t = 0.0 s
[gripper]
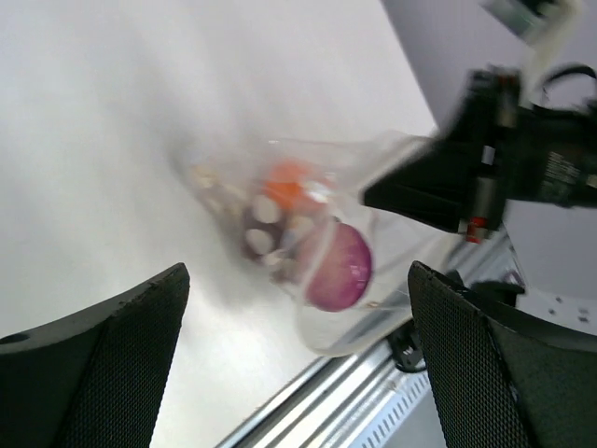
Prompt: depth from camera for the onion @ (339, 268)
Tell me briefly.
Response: The onion @ (339, 268) sits about 11.7 inches away.

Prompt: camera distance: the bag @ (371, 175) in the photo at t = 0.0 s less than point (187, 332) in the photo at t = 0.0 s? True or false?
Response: true

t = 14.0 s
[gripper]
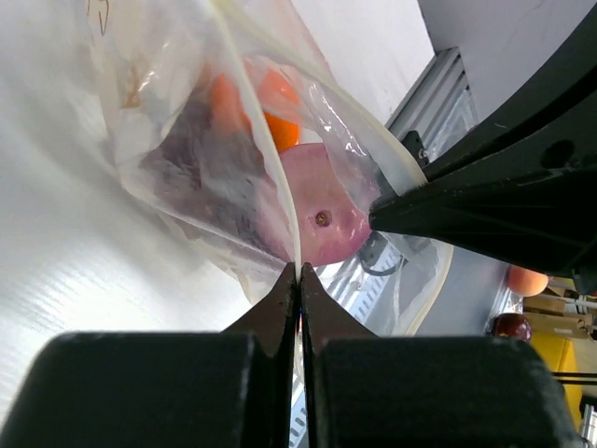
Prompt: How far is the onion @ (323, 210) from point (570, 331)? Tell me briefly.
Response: 175.5 inches or so.

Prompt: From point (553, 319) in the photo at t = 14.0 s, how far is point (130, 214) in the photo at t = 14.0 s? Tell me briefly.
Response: The distance is about 172.9 inches.

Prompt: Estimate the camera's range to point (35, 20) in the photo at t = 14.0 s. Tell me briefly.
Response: About 8.4 inches from the camera.

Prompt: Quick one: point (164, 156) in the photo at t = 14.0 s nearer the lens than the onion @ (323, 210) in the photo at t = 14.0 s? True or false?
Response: false

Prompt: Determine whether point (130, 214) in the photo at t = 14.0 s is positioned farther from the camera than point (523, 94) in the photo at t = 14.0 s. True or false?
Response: true

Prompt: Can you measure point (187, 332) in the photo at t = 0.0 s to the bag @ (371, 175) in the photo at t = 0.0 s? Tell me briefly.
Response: Best guess: 9.9 inches.

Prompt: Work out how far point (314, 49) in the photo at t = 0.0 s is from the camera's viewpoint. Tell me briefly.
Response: Around 22.0 inches.

